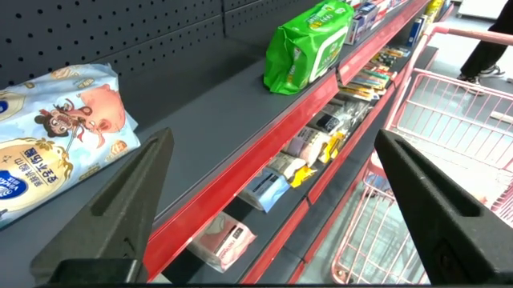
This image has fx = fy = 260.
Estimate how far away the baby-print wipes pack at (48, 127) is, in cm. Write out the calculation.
Actual size ≈ 12.4 cm
Edge pixels: (29, 80), (72, 186)
Size in pixels = √((72 - 29)² + (186 - 80)²) = 114 px
Depth = focal length × actual size / size in pixels = 260 × 12.4 / 114 = 28.3 cm
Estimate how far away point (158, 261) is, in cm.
27.8
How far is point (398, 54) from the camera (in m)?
1.502
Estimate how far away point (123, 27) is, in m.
0.481
